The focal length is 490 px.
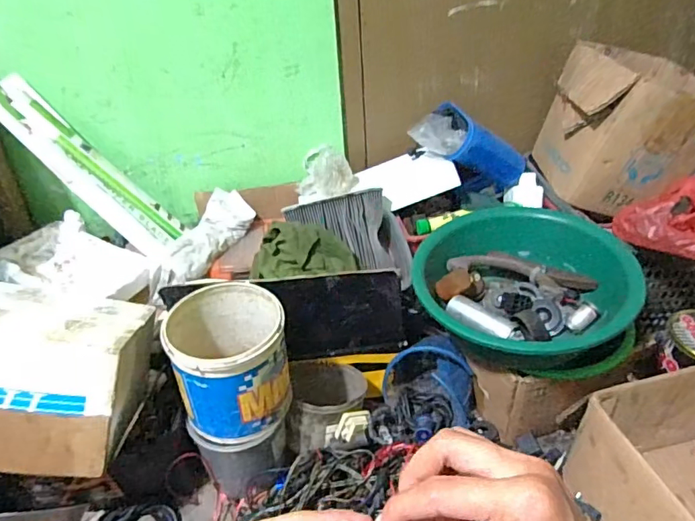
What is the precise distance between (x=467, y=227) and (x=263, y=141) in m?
0.487

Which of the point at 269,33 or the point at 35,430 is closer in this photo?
the point at 35,430

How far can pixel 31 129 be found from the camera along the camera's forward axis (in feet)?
2.957

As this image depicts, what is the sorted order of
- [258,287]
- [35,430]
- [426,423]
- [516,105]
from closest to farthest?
[35,430]
[258,287]
[426,423]
[516,105]

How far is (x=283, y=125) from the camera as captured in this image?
1073 millimetres

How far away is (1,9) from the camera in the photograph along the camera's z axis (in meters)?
0.870

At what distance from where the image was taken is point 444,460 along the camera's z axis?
0.269 meters

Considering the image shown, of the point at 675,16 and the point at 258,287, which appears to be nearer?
the point at 258,287

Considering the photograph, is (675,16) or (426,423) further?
(675,16)

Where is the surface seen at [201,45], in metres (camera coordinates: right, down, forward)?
(-0.287, -0.423, 0.965)

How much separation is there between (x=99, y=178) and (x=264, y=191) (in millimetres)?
343

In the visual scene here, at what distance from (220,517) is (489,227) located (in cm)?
71.7

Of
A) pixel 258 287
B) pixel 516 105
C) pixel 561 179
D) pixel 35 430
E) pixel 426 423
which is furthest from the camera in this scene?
pixel 516 105

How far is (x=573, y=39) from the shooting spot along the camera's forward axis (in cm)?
106.9

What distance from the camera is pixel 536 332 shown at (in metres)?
0.807

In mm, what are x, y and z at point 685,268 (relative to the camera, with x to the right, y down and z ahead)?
(671, 15, 974)

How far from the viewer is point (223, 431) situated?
78.0 cm

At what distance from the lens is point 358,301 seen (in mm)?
902

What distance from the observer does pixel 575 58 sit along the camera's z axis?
3.372 feet

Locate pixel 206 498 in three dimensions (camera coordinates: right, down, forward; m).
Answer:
(-0.258, 0.436, 0.899)

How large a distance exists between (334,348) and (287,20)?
0.639m

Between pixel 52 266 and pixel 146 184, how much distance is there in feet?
0.867

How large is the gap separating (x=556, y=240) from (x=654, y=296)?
268 mm
